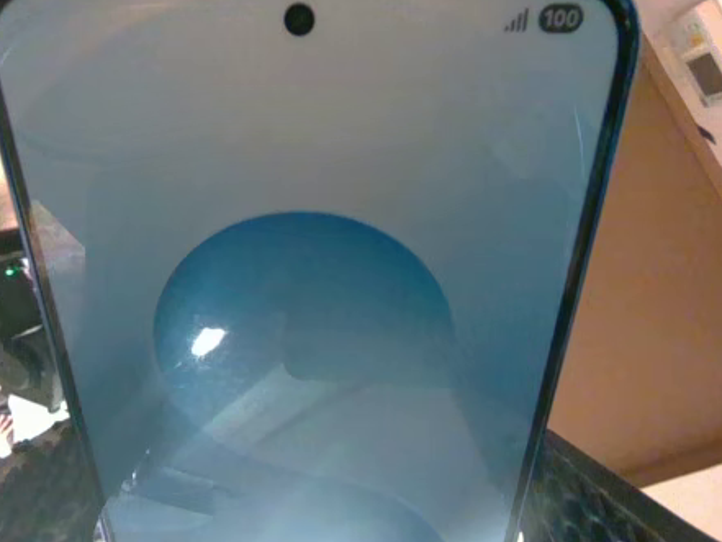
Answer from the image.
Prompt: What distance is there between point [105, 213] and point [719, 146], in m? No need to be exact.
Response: 0.96

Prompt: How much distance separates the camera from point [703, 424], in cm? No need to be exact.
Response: 92

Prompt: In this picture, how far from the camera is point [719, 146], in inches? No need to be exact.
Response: 33

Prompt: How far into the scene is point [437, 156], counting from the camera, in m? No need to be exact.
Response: 0.06

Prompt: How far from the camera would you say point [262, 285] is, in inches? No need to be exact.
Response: 3

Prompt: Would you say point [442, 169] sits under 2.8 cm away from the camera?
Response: No

